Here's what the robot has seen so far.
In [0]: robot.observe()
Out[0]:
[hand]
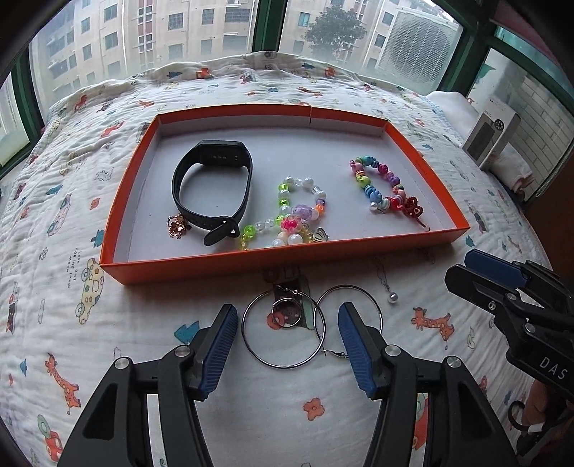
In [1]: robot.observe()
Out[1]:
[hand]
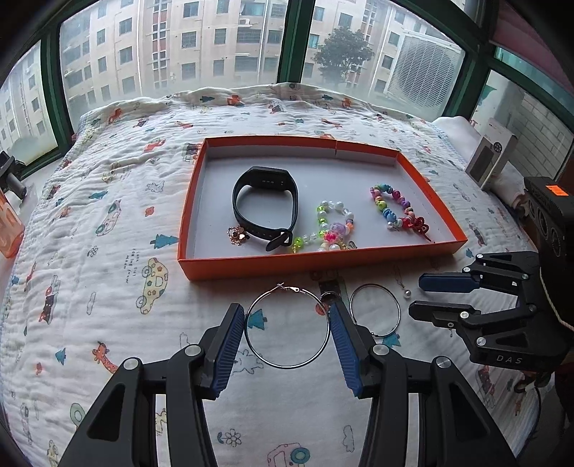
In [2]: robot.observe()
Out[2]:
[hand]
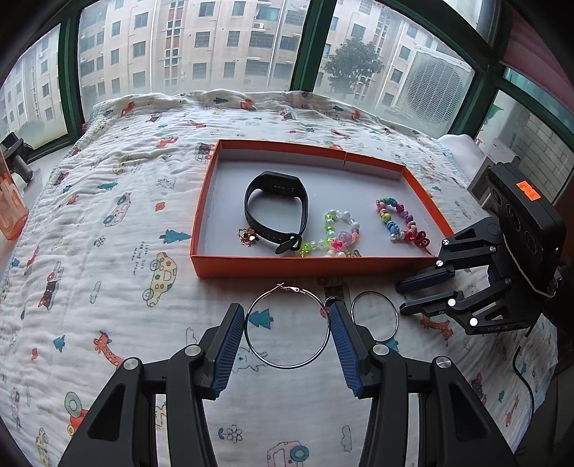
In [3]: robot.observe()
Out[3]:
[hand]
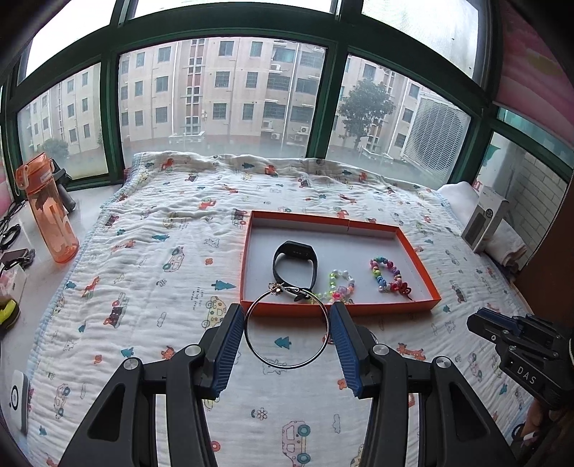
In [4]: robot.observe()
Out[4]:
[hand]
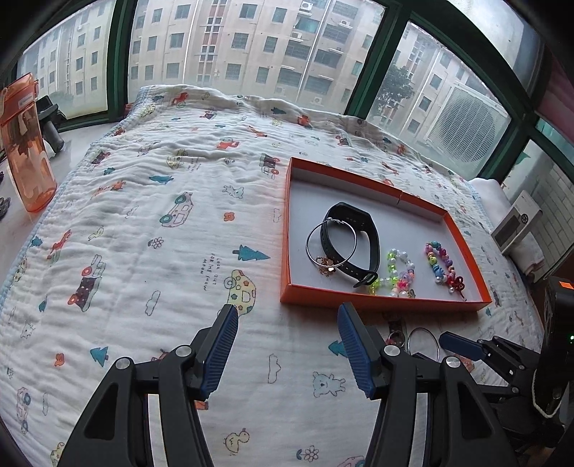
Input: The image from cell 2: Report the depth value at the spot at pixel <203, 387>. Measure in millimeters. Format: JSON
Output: {"result_mm": 63}
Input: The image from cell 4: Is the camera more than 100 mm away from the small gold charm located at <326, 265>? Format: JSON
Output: {"result": true}
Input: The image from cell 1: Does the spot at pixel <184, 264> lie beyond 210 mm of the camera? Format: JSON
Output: {"result": false}
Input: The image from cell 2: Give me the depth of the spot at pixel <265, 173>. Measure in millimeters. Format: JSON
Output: {"result_mm": 228}
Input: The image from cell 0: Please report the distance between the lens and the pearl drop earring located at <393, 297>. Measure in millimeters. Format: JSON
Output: {"result_mm": 141}
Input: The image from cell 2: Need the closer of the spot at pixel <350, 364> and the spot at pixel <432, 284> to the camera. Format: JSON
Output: {"result": "spot at pixel <350, 364>"}
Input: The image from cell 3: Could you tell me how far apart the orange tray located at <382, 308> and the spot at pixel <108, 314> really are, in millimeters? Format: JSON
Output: {"result_mm": 372}
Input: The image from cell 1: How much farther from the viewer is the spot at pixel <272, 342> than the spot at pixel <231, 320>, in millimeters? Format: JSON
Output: {"result_mm": 45}
